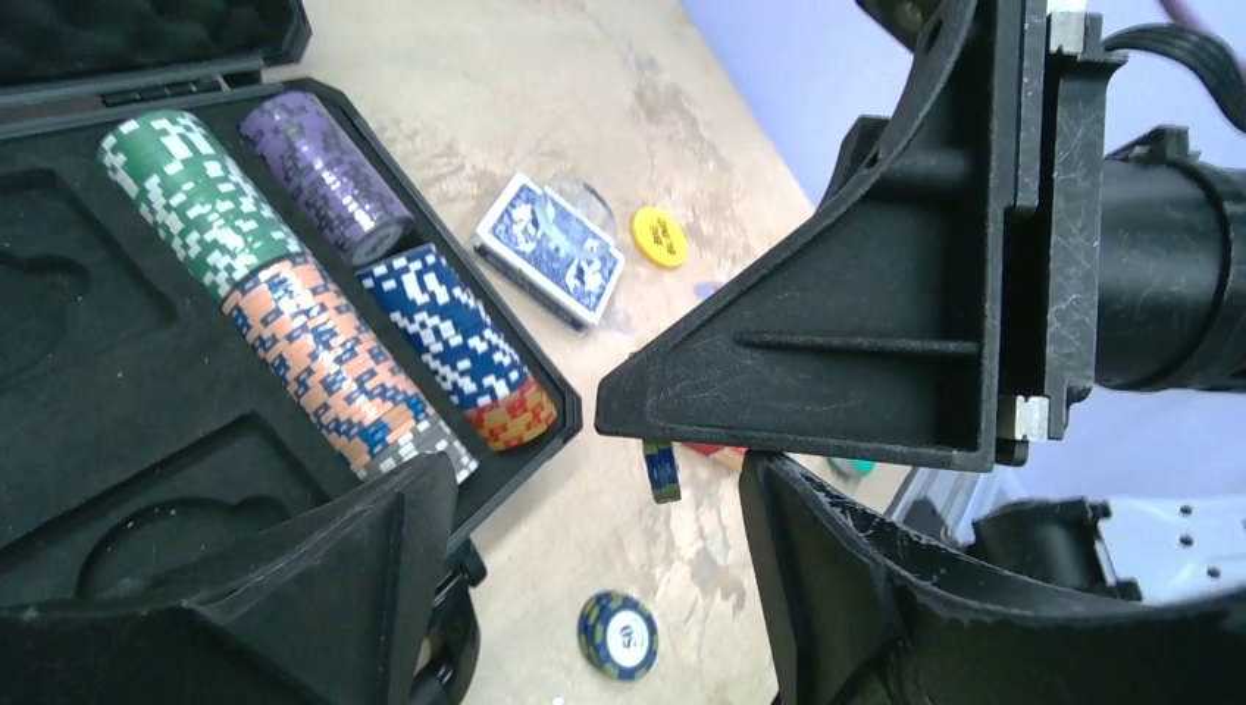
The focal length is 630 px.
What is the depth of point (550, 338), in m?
0.382
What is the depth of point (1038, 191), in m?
0.122
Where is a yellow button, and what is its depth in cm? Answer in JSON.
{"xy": [660, 238], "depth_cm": 48.1}
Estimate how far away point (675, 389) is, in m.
0.138
